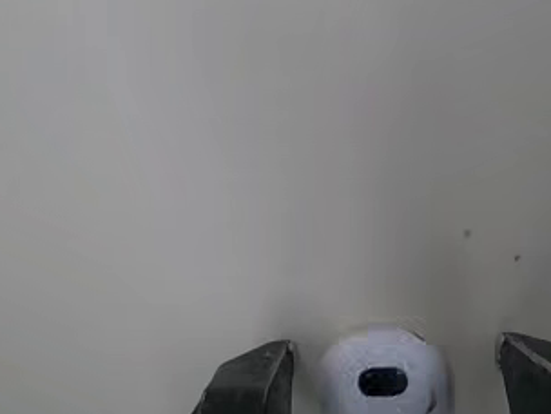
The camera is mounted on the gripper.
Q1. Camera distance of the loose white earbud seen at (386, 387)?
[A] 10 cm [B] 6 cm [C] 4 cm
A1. A

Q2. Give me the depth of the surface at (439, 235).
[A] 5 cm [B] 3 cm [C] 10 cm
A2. C

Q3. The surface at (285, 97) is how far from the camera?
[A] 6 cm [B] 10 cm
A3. B

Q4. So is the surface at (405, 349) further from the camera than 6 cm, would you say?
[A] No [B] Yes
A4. B

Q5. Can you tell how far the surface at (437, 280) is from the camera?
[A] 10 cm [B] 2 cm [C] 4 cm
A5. A

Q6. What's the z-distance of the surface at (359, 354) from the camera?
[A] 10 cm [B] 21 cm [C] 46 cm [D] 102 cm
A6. A

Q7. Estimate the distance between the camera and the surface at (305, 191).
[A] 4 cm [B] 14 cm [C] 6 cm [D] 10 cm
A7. D

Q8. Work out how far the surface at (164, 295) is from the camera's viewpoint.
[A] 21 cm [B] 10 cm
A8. B

